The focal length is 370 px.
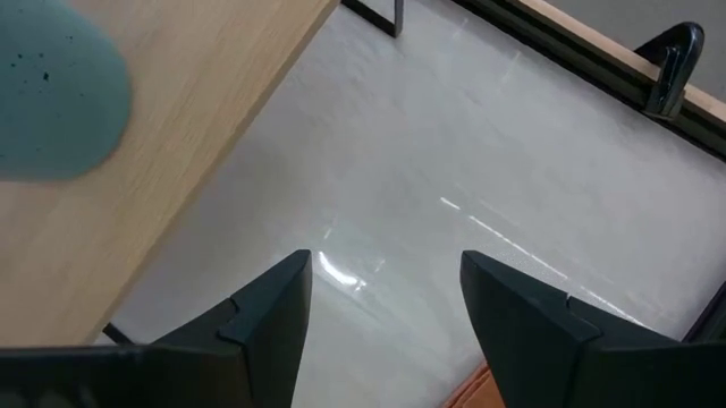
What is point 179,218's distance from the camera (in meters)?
0.211

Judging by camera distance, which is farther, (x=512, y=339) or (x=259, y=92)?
(x=259, y=92)

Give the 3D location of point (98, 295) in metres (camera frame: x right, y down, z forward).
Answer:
(-0.152, 0.052, 0.209)

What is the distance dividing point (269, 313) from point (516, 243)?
1.010 ft

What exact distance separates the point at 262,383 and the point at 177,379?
3.0 cm

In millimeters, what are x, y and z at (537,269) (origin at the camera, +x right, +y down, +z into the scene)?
(156, 57, 329)

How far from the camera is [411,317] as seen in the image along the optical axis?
33.8cm

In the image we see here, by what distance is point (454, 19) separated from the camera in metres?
0.343

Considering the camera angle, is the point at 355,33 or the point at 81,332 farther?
the point at 355,33

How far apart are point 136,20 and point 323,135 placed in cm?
17.4

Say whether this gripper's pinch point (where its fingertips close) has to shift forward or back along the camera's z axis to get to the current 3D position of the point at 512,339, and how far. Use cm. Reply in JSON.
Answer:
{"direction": "back", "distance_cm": 3.0}

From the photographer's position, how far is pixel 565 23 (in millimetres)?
324

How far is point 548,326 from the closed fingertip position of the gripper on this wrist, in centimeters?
4.8

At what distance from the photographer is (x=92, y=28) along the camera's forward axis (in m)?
0.192

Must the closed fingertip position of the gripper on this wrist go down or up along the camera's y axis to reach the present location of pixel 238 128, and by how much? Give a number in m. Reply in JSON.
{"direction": "up", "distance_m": 0.061}

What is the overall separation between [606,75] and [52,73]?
1.283 ft

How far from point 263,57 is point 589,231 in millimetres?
303

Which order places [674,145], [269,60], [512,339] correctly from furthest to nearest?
[674,145]
[269,60]
[512,339]

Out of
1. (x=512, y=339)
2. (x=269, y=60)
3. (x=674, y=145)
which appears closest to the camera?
(x=512, y=339)

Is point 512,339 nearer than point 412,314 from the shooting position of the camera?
Yes

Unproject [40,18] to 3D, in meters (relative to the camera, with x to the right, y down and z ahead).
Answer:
(-0.136, -0.079, 0.154)

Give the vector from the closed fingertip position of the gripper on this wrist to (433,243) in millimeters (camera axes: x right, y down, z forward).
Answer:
(55, 16, 229)

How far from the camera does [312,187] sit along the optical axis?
351mm

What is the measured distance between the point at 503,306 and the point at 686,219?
1.131 ft

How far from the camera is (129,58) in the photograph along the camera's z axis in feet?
0.688

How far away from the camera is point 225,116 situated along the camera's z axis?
20.3 cm

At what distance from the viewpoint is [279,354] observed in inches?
2.88
